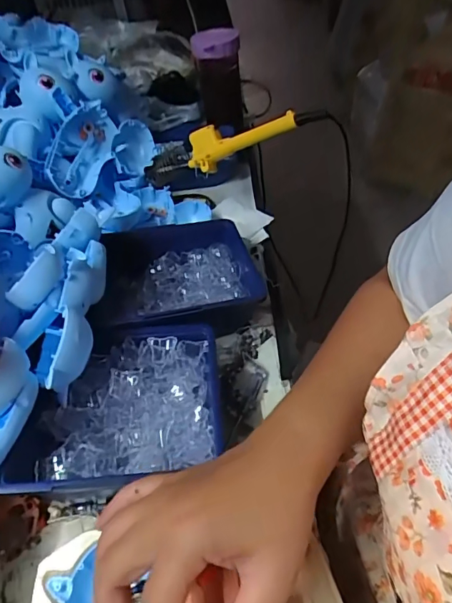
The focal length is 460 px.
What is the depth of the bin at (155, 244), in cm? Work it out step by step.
Edges: (88, 314), (265, 287)
Real span parallel to the image plane ≈ 18.8 cm
Span in the image = sqrt((265 - 88)^2 + (314 - 287)^2) = 179 px
Distance = focal length * real span / span in the image = 460 * 18.8 / 179 = 48.3 cm
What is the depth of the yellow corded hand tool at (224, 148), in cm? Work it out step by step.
Edges: (188, 166), (292, 110)
Real span parallel to the image plane ≈ 13.7 cm
Span in the image = sqrt((292 - 188)^2 + (166 - 110)^2) = 118 px
Distance = focal length * real span / span in the image = 460 * 13.7 / 118 = 53.4 cm
